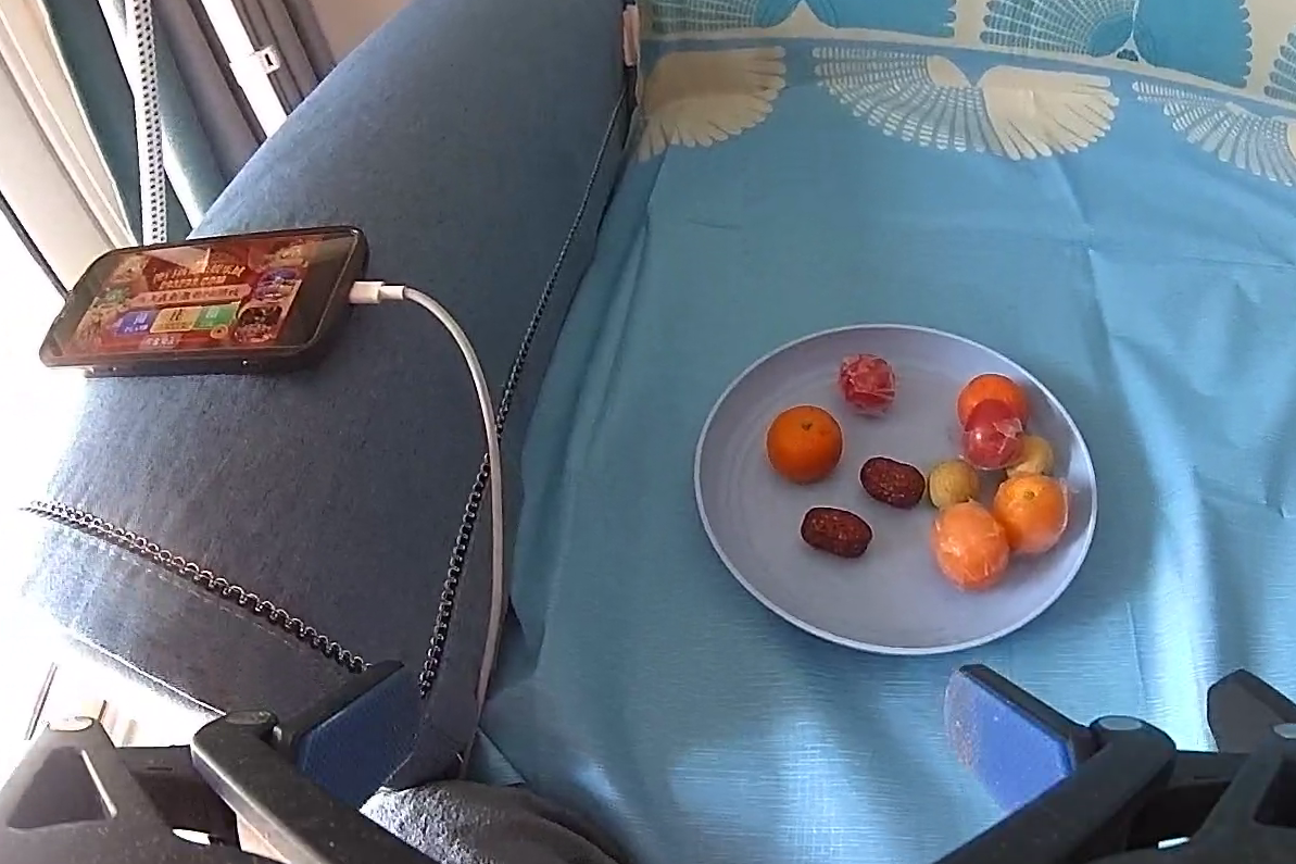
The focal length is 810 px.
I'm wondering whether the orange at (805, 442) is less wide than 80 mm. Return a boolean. true
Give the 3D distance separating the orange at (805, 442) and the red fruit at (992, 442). 91 mm
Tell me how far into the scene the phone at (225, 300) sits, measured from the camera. 297 mm
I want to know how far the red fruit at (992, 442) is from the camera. 369 mm
